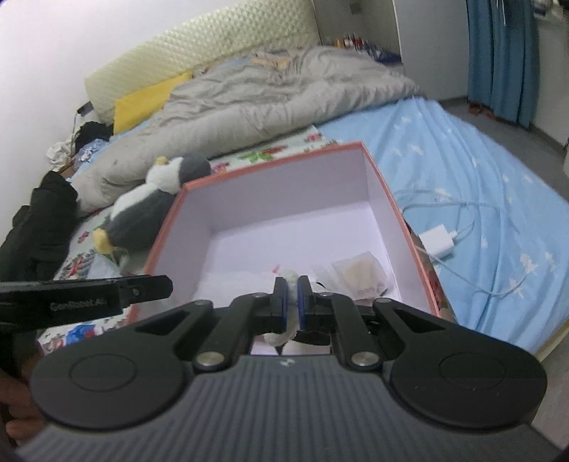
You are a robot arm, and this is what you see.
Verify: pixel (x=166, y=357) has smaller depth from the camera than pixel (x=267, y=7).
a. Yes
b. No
a.

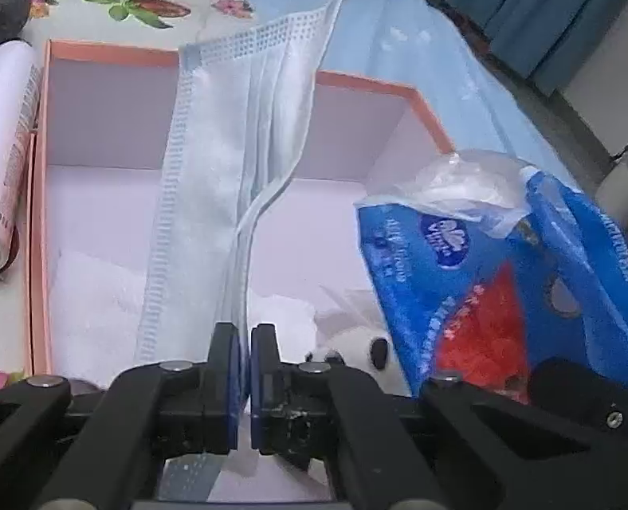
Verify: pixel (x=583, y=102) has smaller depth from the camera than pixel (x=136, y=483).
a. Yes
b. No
b.

